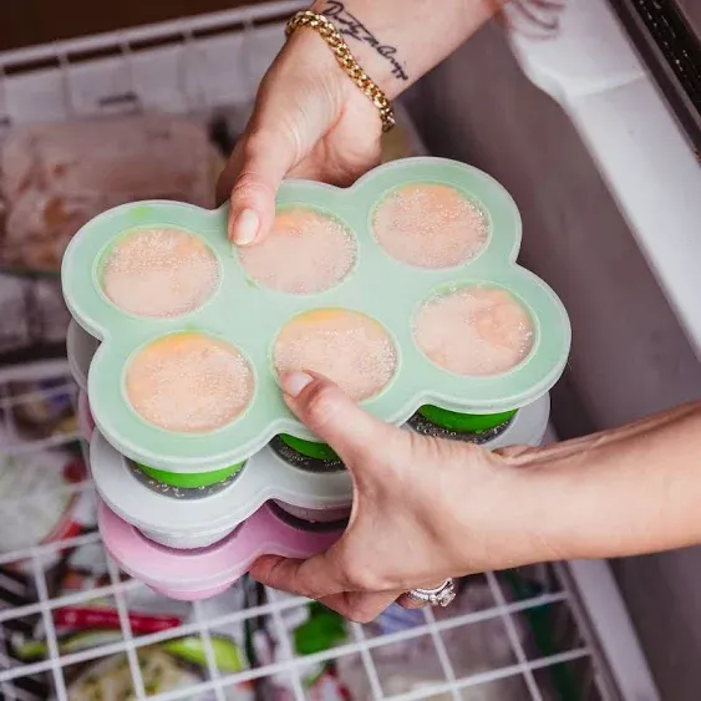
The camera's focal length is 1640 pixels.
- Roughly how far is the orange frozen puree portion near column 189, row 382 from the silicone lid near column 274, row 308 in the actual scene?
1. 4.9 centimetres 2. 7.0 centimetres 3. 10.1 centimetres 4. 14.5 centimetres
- 1
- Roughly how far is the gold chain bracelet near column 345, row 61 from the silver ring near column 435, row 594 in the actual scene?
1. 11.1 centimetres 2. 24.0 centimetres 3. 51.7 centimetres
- 2
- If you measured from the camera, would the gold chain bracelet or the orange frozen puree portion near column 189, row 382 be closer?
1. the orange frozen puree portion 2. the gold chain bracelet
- 1
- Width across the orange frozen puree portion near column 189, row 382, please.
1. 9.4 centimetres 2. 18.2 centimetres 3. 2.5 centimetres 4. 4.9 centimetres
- 4
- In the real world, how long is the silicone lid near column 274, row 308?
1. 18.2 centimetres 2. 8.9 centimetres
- 1
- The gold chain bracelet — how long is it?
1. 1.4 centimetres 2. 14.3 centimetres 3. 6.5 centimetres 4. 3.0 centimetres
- 3
